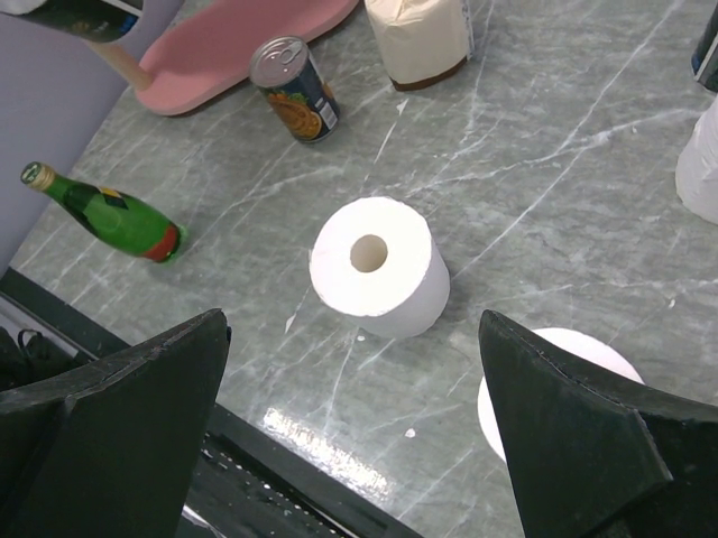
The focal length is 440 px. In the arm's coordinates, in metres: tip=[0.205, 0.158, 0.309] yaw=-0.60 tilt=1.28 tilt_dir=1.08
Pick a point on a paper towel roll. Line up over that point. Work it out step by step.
Paper towel roll: at (377, 268)
Spot straight below the gripper: (466, 401)
Error right in the picture ≈ -0.058 m
Error up in the picture ≈ 0.107 m
Picture right, in the arm's axes = (cos(yaw), sin(yaw)) = (cos(-0.60), sin(-0.60)) = (0.825, -0.565)
Picture up, in the arm's axes = (-sin(yaw), cos(yaw)) = (0.565, 0.825)
Move = error right × picture right + error up × picture up = -0.058 × (0.825, -0.565) + 0.107 × (0.565, 0.825) = (0.013, 0.121) m
New position = tip + move = (0.205, 0.158) + (0.013, 0.121) = (0.218, 0.279) m
Length of the move = √(0.013² + 0.121²) = 0.122 m
Lined up to begin with (within 0.02 m)? 0.122 ≥ 0.02, so no
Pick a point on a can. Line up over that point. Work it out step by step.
Can: at (283, 67)
Spot straight below the gripper: (466, 401)
Error right in the picture ≈ -0.160 m
Error up in the picture ≈ 0.349 m
Picture right, in the arm's axes = (cos(yaw), sin(yaw)) = (cos(-0.60), sin(-0.60)) = (0.825, -0.565)
Picture up, in the arm's axes = (-sin(yaw), cos(yaw)) = (0.565, 0.825)
Move = error right × picture right + error up × picture up = -0.160 × (0.825, -0.565) + 0.349 × (0.565, 0.825) = (0.065, 0.378) m
New position = tip + move = (0.205, 0.158) + (0.065, 0.378) = (0.270, 0.536) m
Length of the move = √(0.065² + 0.378²) = 0.384 m
Lined up to begin with (within 0.02 m)? 0.384 ≥ 0.02, so no
